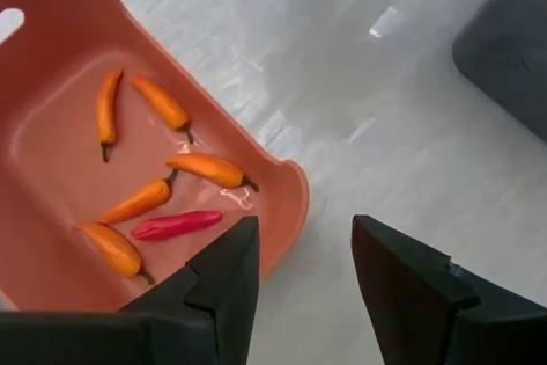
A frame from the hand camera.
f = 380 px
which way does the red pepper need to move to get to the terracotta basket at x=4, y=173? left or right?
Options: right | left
left
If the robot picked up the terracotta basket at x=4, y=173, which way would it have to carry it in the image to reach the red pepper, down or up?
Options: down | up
down
